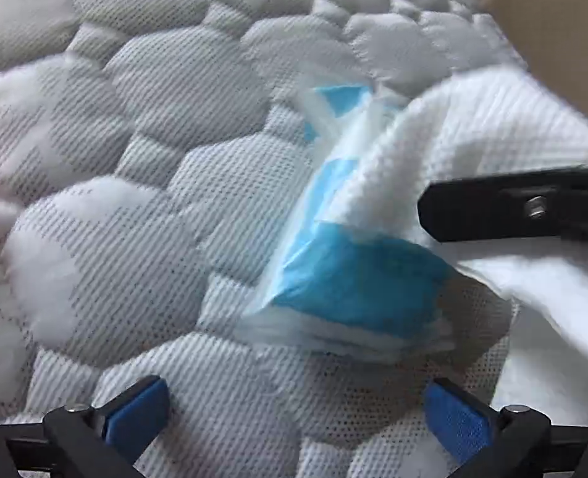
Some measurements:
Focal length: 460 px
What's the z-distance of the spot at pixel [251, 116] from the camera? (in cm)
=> It's roughly 22.2 centimetres from the lens.
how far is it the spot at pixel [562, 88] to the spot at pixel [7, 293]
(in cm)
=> About 43.8 centimetres.
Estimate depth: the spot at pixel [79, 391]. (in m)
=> Approximately 0.148 metres.
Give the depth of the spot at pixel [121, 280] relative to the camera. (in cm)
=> Depth: 16.7 centimetres.
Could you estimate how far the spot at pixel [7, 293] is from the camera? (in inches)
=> Depth: 5.8 inches.
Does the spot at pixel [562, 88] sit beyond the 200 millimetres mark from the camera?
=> yes
